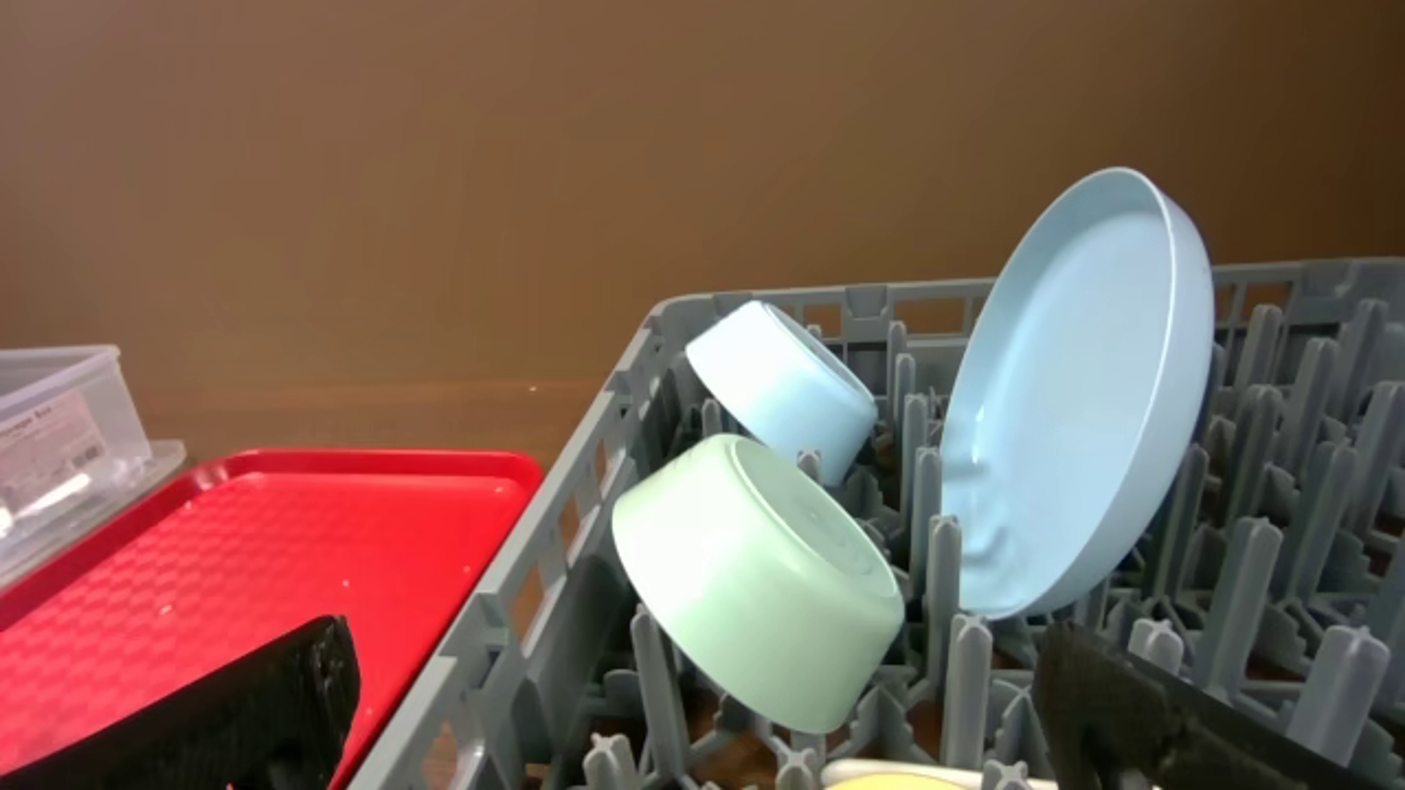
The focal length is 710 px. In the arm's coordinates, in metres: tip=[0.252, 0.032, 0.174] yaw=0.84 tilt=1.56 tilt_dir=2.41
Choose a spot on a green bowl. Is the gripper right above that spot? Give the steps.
Green bowl: pixel (758, 580)
Spot straight below the gripper: below the picture
Offset right in the picture: about 0.012 m
Offset up in the picture: about 0.107 m
Picture right, in the arm's axes = (cos(yaw), sin(yaw)) = (cos(0.84), sin(0.84)) = (0.667, 0.745)
Picture up, in the arm's axes = (-sin(yaw), cos(yaw)) = (-0.745, 0.667)
Move = offset right * picture right + offset up * picture up = 0.012 * (0.667, 0.745) + 0.107 * (-0.745, 0.667) = (-0.072, 0.080) m
Target = tip + move = (0.252, 0.032) + (-0.072, 0.080) = (0.180, 0.112) m
Length of the move = sqrt((-0.072)^2 + 0.080^2) = 0.108 m
Lined up (within 0.02 m)? 0.108 >= 0.02, so no
